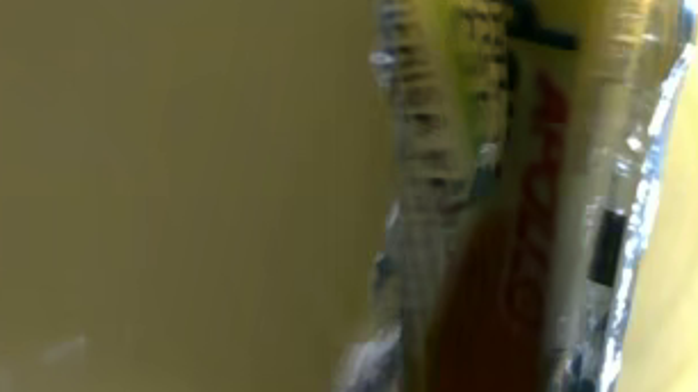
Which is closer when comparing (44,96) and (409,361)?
(409,361)

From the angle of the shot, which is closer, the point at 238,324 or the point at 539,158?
the point at 539,158

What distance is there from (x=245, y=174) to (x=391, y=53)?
0.032 meters

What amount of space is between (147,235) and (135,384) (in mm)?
20

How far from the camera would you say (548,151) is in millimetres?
76

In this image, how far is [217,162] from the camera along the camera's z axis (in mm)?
102

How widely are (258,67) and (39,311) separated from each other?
1.73 inches

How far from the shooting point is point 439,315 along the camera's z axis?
0.079m

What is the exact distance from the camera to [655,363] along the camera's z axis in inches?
3.93

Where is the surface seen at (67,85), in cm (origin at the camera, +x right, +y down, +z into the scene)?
(-3.7, -1.5, 10.3)

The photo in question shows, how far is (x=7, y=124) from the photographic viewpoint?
0.104 meters

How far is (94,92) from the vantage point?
0.336 feet

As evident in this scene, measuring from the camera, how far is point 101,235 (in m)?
0.104

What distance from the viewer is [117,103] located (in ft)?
0.336

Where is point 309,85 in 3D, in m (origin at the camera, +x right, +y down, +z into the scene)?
(-0.005, -0.015, 0.101)

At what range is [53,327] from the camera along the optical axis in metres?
0.106

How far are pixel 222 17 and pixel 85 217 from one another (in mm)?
32

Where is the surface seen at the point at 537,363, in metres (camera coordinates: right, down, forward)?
(0.020, 0.018, 0.077)

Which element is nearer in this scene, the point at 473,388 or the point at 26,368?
the point at 473,388
